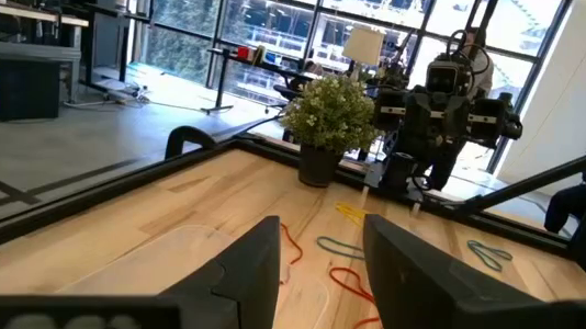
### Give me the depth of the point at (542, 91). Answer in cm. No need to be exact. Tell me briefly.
Estimated at 439 centimeters.

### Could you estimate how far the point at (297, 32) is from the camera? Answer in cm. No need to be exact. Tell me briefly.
That's 478 centimeters.

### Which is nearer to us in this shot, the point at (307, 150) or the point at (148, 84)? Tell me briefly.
That's the point at (307, 150).

